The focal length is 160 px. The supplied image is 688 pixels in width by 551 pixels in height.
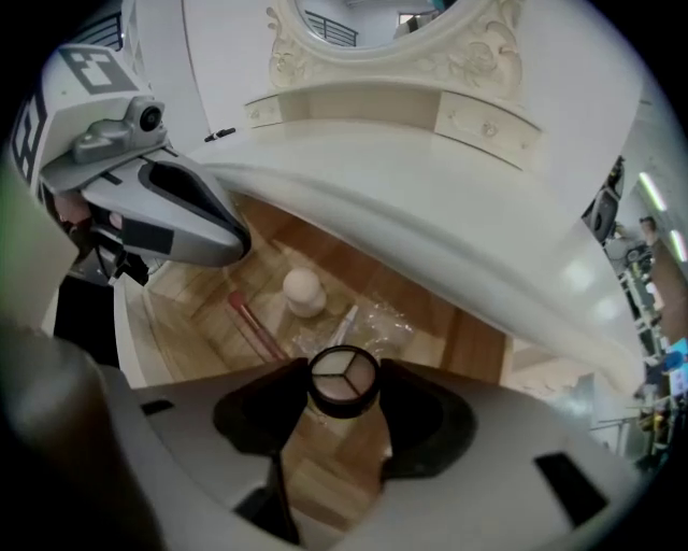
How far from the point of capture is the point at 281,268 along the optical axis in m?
0.211

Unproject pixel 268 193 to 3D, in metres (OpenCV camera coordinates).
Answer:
(-0.048, -0.051, 0.086)

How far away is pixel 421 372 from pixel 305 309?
115mm

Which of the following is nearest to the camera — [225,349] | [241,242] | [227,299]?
[241,242]

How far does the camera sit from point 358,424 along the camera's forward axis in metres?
0.120

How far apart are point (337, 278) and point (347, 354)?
111 mm

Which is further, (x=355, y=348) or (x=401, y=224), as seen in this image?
(x=355, y=348)

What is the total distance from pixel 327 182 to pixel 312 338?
14.6 centimetres

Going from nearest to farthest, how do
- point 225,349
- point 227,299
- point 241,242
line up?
point 241,242, point 225,349, point 227,299

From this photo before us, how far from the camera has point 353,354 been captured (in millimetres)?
105

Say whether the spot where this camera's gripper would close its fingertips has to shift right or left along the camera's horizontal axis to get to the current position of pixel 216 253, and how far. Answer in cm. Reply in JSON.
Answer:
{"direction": "left", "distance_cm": 7.1}

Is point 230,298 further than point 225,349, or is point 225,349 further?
point 230,298

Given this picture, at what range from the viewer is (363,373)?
0.097 metres

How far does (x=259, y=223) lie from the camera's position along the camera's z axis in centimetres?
21.2

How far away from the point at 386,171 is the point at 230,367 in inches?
8.81

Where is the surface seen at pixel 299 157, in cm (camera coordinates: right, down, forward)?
(-3.2, -8.2, 9.3)

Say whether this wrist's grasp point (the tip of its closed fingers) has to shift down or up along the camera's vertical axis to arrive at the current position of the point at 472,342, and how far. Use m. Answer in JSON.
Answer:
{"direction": "down", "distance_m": 0.023}

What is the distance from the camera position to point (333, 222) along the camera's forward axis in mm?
66

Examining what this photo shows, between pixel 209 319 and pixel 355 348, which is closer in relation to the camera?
pixel 355 348

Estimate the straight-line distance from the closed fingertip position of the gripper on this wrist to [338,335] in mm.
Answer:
57

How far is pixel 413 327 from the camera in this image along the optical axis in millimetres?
166

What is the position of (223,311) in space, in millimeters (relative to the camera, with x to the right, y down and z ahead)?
(-157, 43, 174)

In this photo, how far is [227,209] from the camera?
9.4 cm

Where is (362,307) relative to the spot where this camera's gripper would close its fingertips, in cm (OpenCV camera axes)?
(2.5, -1.9, 7.4)

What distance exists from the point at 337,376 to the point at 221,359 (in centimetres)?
14.5

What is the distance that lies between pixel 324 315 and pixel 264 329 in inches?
2.73

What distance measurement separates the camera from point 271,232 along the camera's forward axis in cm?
23.9
